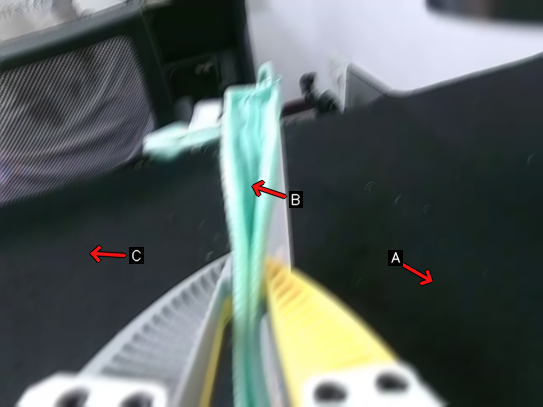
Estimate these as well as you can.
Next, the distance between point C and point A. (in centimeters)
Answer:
around 32.1 cm
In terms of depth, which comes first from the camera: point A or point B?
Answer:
point B
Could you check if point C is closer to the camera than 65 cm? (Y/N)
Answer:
Y
